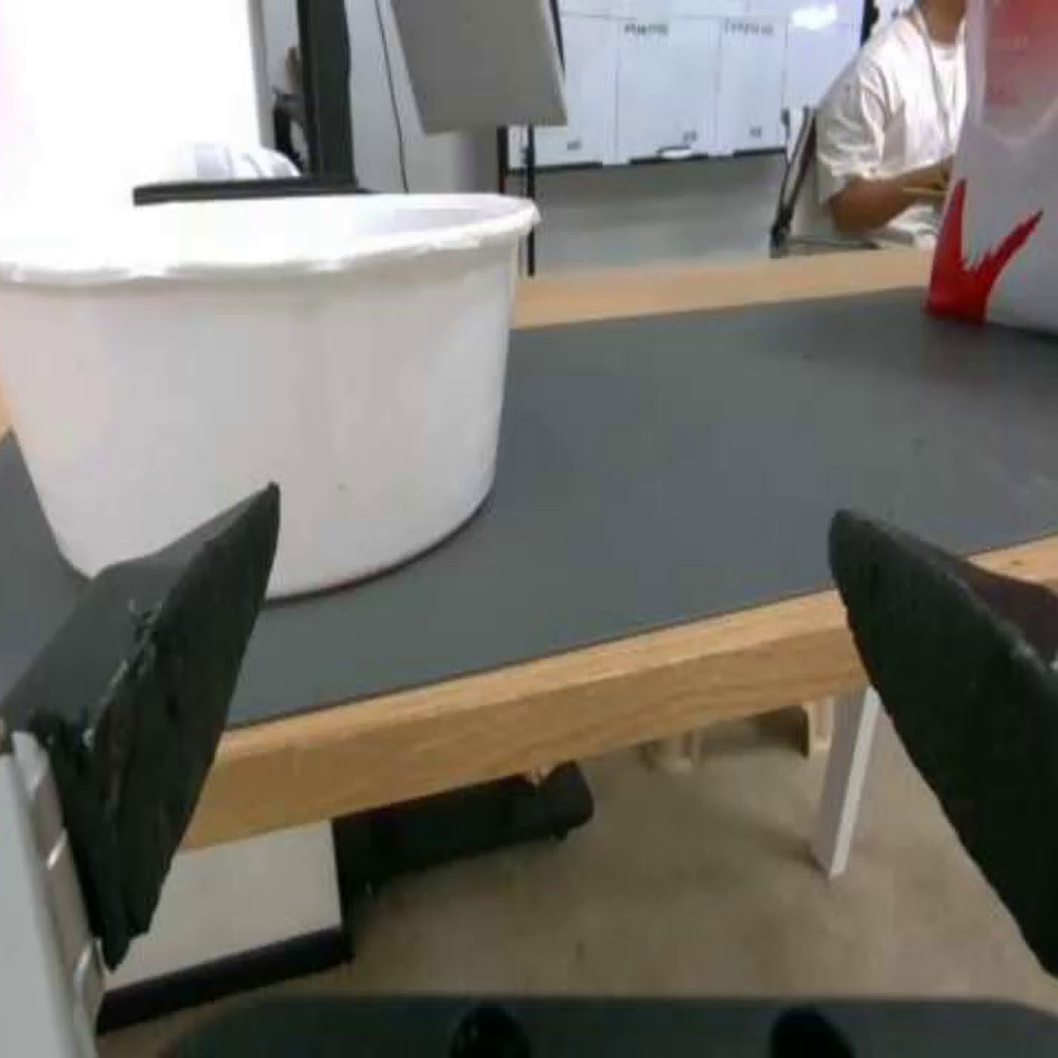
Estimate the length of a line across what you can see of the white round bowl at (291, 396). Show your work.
Real size ~ 18.3 cm
Edges: (3, 395), (502, 397)
Apparent size = sqrt((502 - 3)**2 + (397 - 395)**2) = 499 px
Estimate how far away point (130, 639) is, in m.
0.088
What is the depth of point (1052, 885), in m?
0.077
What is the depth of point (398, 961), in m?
1.087
